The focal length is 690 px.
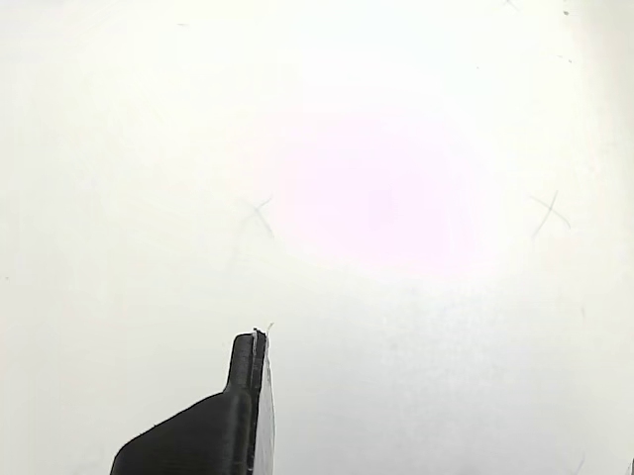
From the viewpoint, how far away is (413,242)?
0.228 metres

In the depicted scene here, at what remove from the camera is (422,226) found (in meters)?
0.231

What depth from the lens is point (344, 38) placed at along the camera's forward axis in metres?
0.260

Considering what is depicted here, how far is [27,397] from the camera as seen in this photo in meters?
0.203

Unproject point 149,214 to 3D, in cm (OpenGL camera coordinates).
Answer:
(-6.4, 0.9, -22.9)

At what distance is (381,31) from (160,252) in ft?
0.404

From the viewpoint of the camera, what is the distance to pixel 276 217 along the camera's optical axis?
0.755 feet

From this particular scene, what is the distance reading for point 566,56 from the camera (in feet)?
0.861

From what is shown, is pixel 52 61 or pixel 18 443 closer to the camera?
pixel 18 443

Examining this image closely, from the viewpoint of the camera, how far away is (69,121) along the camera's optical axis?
0.243 metres

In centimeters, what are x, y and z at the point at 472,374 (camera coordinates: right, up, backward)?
(4.4, -4.3, -21.2)

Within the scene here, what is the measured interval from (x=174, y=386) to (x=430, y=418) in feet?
0.266

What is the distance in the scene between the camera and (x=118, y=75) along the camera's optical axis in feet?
0.824

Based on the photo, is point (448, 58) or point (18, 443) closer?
point (18, 443)

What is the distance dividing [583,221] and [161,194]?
0.151 m

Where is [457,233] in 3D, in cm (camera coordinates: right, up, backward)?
(4.1, 0.2, -23.0)

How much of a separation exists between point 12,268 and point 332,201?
118 millimetres

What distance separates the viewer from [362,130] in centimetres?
24.4

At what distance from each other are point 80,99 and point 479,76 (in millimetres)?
157
